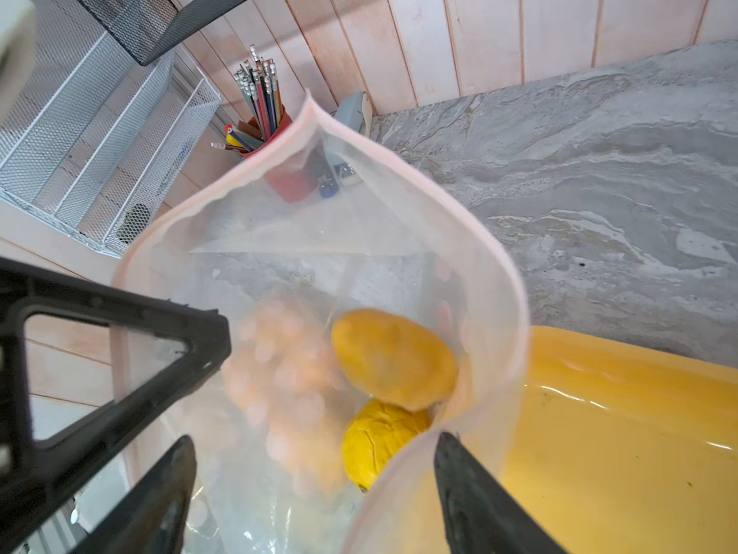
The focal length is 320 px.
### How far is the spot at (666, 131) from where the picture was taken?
34.9 cm

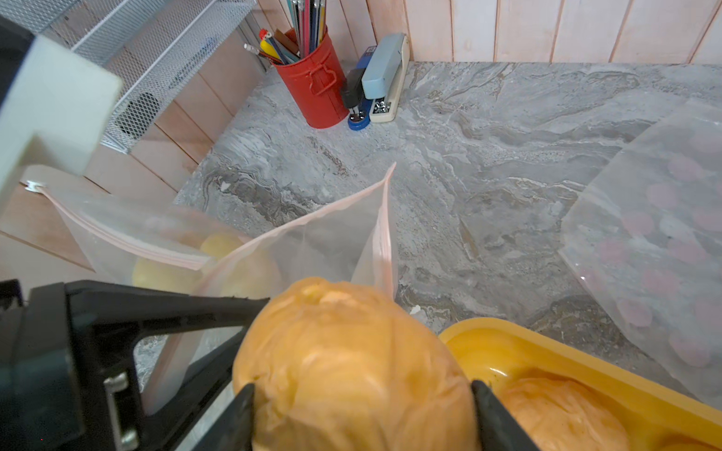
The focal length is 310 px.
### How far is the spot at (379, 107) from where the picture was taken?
48.3 cm

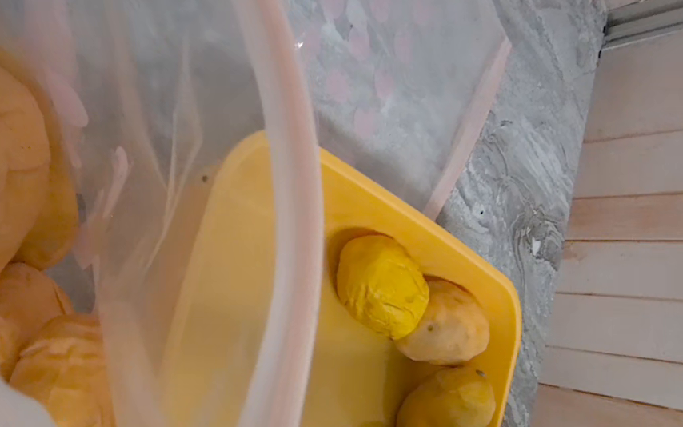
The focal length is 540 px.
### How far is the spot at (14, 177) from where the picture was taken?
19.6 cm

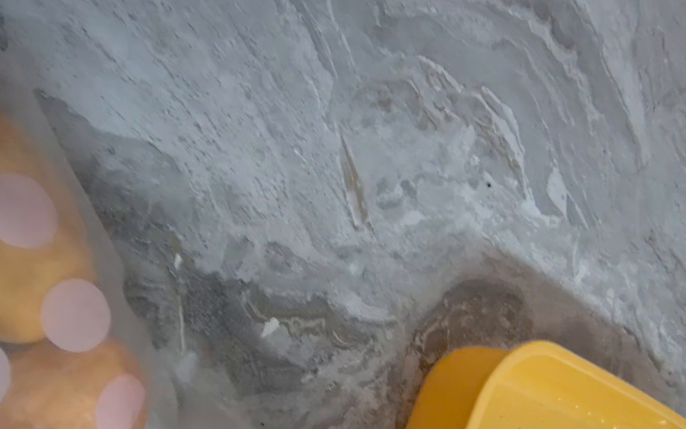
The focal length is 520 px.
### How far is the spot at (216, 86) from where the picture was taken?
28.0 cm

